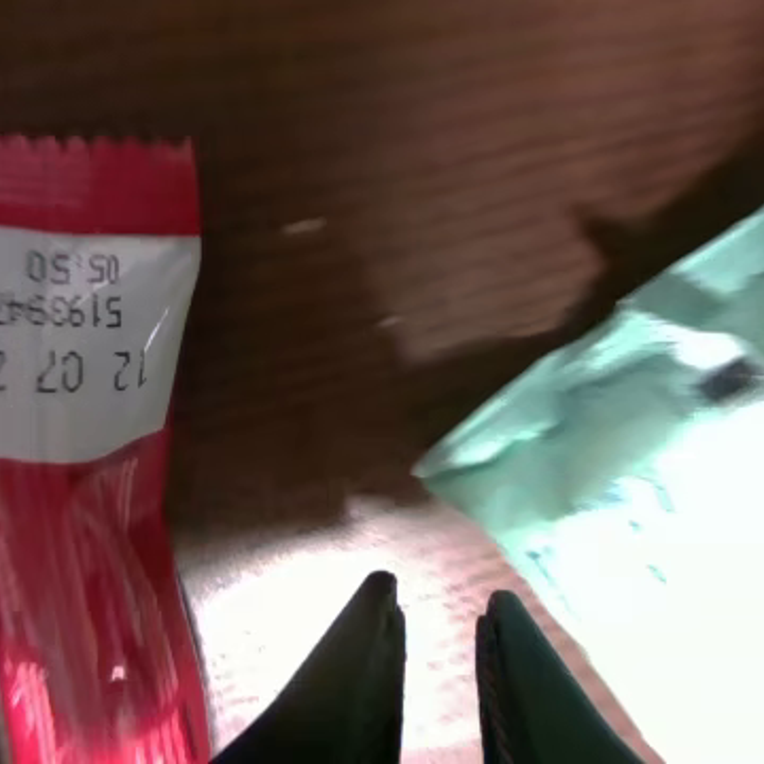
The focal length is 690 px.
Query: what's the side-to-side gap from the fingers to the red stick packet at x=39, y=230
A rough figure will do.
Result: 4 cm to the left
